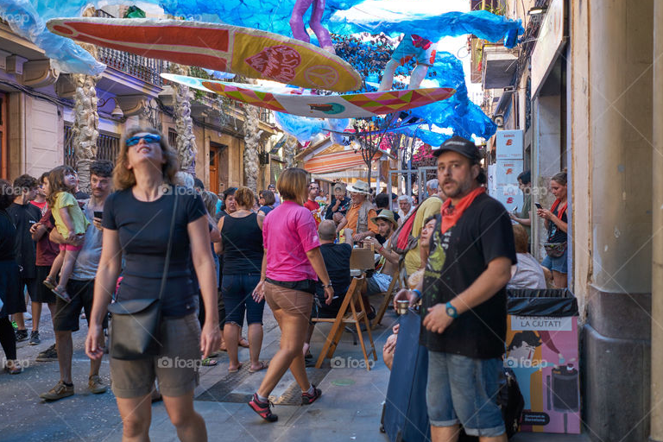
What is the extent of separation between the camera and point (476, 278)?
3.11 meters

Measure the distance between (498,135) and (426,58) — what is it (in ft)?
10.9

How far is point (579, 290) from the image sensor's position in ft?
16.5

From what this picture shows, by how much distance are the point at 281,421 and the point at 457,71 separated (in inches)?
321

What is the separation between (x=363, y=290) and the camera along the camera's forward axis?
766cm

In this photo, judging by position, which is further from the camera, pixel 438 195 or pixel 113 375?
pixel 438 195

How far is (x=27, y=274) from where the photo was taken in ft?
25.6

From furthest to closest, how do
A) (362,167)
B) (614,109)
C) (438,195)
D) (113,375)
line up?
(362,167) → (438,195) → (614,109) → (113,375)

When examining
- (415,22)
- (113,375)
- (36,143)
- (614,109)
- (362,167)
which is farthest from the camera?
(362,167)

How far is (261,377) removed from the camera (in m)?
6.08

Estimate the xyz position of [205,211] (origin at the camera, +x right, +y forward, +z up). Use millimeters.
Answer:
(-668, 3424, 53)

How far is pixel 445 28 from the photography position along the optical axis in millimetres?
8188

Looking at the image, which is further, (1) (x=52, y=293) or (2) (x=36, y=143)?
(2) (x=36, y=143)

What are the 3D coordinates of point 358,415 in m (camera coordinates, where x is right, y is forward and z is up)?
(0.21, 4.94, -1.48)

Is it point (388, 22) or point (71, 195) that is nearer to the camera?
point (71, 195)

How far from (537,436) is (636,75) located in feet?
8.15

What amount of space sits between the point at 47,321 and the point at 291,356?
18.1 feet

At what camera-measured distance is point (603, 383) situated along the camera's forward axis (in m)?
4.05

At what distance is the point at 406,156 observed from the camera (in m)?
25.3

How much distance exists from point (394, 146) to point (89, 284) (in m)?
18.7

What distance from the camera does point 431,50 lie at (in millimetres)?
9468

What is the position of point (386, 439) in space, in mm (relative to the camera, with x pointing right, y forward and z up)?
(373, 4417, -1485)

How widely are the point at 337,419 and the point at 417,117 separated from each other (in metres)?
9.36
